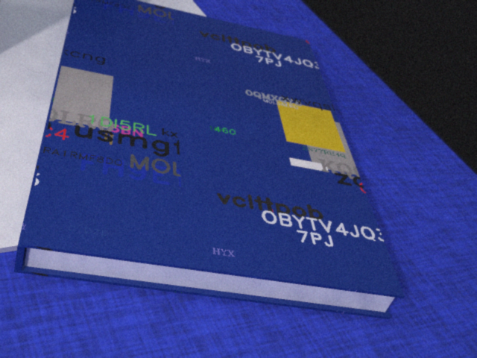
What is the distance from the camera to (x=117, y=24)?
0.298 m

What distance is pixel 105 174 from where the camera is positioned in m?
0.215

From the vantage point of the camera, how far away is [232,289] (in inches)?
8.06

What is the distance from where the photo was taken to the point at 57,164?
21.2cm

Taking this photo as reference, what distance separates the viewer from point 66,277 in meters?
0.191

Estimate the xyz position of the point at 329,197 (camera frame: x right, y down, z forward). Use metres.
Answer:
(0.033, 0.007, 0.242)

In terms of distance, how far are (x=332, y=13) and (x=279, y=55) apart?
214.8 centimetres

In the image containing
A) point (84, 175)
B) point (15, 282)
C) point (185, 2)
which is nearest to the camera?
point (15, 282)

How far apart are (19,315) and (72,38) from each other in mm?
136

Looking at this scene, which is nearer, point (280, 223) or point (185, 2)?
point (280, 223)

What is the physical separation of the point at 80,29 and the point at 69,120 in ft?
0.226

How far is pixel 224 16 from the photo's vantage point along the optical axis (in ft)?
1.224

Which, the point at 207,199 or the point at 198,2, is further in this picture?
the point at 198,2

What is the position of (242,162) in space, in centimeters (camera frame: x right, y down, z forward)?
(0.2, -0.6, 24.3)

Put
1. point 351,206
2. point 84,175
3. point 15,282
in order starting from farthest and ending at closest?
point 351,206 → point 84,175 → point 15,282

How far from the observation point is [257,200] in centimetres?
22.8

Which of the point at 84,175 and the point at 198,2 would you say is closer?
the point at 84,175

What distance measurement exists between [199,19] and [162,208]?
5.78 inches

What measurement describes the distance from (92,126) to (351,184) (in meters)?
0.099

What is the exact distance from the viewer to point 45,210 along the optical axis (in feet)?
0.638

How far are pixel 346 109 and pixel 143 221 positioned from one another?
0.519 ft

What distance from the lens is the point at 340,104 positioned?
0.331 m

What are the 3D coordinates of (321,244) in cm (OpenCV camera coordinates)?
(2.8, 2.2, 22.0)
